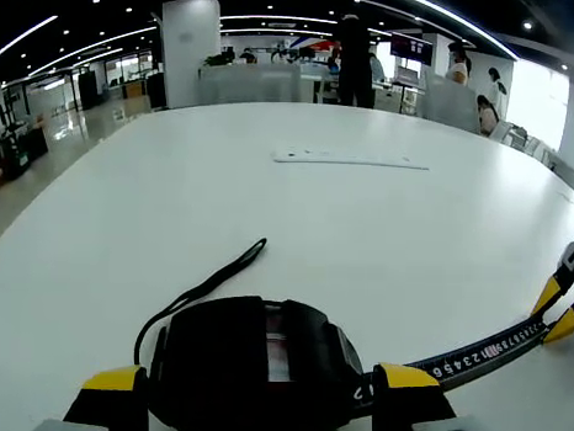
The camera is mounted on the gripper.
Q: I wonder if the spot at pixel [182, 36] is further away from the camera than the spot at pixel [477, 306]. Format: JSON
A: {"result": true}
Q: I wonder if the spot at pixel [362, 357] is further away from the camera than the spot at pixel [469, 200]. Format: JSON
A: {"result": false}
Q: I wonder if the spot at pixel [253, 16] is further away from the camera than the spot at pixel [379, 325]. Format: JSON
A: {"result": true}
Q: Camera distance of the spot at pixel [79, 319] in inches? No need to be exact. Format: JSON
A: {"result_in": 6}
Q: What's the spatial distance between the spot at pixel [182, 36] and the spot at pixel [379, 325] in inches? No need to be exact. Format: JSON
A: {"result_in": 210}
